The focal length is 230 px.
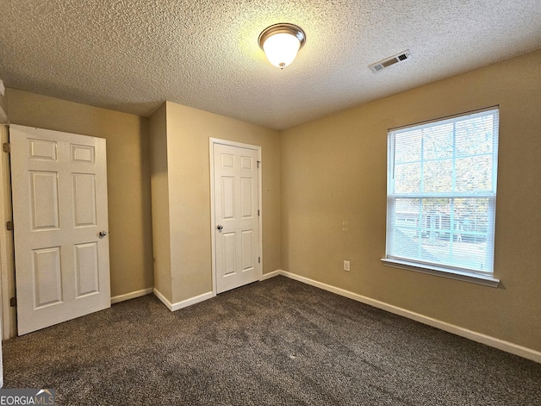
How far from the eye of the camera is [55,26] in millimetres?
1420

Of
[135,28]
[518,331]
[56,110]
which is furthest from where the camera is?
[56,110]

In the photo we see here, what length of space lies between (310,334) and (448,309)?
1.33 metres

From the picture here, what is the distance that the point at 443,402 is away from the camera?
1446 millimetres

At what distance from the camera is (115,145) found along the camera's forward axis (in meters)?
2.80

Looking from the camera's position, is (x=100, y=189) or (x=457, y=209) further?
(x=100, y=189)

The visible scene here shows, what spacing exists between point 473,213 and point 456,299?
2.67 feet

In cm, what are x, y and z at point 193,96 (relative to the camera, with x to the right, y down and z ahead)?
(-84, -116, 245)

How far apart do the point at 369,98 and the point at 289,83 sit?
1004 millimetres

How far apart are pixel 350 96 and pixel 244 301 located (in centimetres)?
272

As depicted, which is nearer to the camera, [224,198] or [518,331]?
[518,331]

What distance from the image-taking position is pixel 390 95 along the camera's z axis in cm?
249

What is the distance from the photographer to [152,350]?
1936 mm

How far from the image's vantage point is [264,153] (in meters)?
3.59

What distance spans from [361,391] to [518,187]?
198 cm

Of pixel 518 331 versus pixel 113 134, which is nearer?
pixel 518 331

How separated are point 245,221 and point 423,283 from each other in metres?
2.25

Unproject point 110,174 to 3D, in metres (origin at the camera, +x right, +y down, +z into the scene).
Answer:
(-1.97, -0.35, 2.78)

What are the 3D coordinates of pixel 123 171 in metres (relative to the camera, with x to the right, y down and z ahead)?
(-1.87, -0.39, 2.87)

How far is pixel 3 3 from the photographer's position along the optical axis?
1239 millimetres

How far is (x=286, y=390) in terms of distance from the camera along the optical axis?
153 cm

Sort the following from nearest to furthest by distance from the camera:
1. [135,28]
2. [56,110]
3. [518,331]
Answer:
[135,28] < [518,331] < [56,110]

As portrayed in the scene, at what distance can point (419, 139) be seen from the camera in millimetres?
2359
